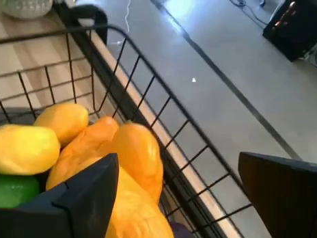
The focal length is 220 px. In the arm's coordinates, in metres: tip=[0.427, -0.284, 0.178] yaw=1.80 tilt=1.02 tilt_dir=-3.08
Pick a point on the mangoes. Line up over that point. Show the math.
Mangoes: at (131, 161)
Spot straight below the gripper: (145, 207)
Gap right in the image ≈ -0.011 m
Gap up in the image ≈ 0.048 m
Image right, in the arm's axes = (cos(yaw), sin(yaw)) = (cos(1.80), sin(1.80)) = (-0.227, 0.974)
Image up, in the arm's axes = (-sin(yaw), cos(yaw)) = (-0.974, -0.227)
Move = gap right × image right + gap up × image up = -0.011 × (-0.227, 0.974) + 0.048 × (-0.974, -0.227) = (-0.044, -0.022) m
New position = tip + move = (0.427, -0.284) + (-0.044, -0.022) = (0.383, -0.306) m
Length of the move = √((-0.044)² + (-0.022)²) = 0.049 m
Lined up already (within 0.02 m)? 0.049 ≥ 0.02, so no
